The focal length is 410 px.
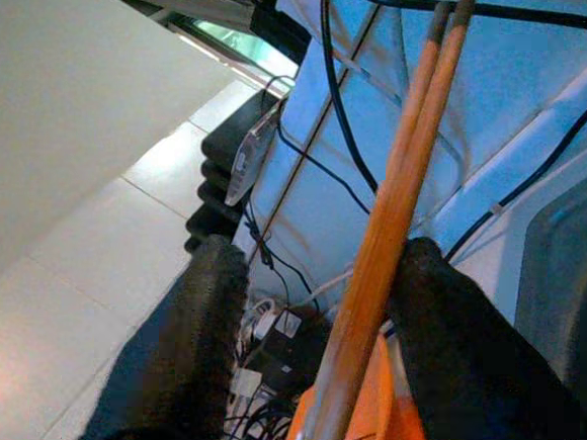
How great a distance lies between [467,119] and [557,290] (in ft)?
0.590

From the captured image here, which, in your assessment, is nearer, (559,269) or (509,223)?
(559,269)

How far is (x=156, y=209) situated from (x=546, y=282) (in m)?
0.836

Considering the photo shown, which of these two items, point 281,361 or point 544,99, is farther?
point 281,361

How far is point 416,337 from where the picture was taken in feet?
0.259

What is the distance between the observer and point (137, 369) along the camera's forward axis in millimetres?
63

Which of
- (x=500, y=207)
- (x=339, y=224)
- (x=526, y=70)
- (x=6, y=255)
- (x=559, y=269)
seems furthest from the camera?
(x=6, y=255)

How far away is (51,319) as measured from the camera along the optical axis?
78.9 cm

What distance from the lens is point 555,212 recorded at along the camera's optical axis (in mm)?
298

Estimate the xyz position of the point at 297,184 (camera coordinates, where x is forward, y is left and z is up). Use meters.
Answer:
(0.518, -0.004, 0.046)

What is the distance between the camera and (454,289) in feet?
0.256

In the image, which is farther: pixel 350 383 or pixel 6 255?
pixel 6 255

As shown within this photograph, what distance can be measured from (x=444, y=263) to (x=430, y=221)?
39.2 centimetres

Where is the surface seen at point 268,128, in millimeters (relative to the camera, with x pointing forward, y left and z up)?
(435, 27, 99)

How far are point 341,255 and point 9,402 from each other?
26.01 inches

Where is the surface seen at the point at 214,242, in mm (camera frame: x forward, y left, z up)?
(90, 18, -5)

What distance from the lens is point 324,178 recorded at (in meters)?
0.490

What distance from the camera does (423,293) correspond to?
3.20 inches

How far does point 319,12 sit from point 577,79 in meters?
0.207

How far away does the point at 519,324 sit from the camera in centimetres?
26.4

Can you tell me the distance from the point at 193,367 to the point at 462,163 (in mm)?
392

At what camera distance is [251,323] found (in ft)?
2.499

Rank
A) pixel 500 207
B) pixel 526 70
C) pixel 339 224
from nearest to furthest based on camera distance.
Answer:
pixel 526 70 < pixel 500 207 < pixel 339 224
